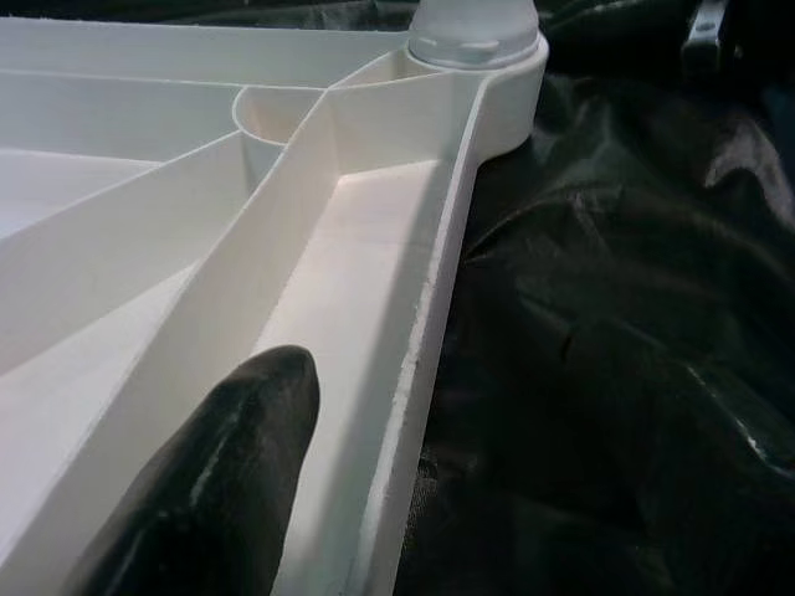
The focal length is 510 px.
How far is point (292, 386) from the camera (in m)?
0.083
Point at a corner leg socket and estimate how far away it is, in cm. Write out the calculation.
Position in the image: (478, 56)
Opposite edges: (409, 34), (542, 34)
Size in pixels = 542 - 409 = 133 px
Physical size ≈ 6.2 cm
Depth = focal length · physical size / size in pixels = 510 · 6.2 / 133 = 23.8 cm
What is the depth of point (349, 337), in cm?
16.8
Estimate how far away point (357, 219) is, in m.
0.215
